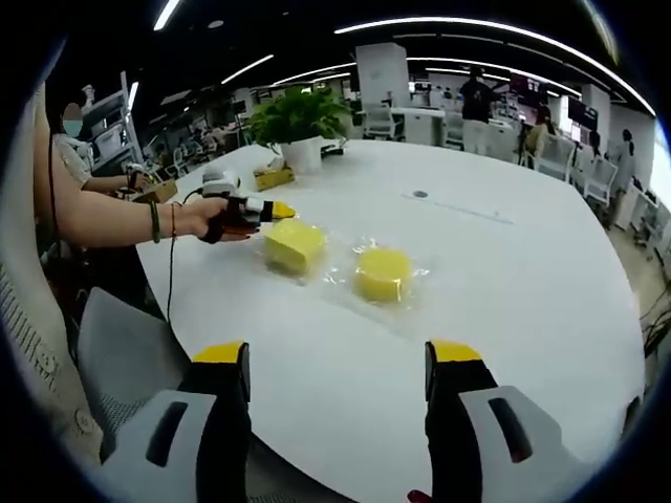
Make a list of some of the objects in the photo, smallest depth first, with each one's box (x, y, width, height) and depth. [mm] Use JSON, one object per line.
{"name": "yellow sponge", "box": [355, 247, 56, 55], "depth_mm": 298}
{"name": "yellow sponge", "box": [265, 219, 60, 56], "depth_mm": 369}
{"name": "green potted plant", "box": [251, 87, 99, 87], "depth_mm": 614}
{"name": "yellow box", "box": [255, 167, 40, 25], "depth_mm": 689}
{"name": "white plant pot", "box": [280, 136, 42, 39], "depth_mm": 724}
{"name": "cardboard box", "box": [134, 179, 44, 24], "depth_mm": 870}
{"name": "white office chair", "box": [488, 125, 30, 38], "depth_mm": 2010}
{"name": "white office chair", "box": [443, 113, 21, 37], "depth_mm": 2333}
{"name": "white desk", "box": [391, 107, 55, 11], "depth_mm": 2464}
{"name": "white office chair", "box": [363, 104, 38, 36], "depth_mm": 2948}
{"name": "white office chair", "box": [173, 147, 15, 29], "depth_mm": 4115}
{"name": "computer monitor", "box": [233, 101, 13, 14], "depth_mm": 4240}

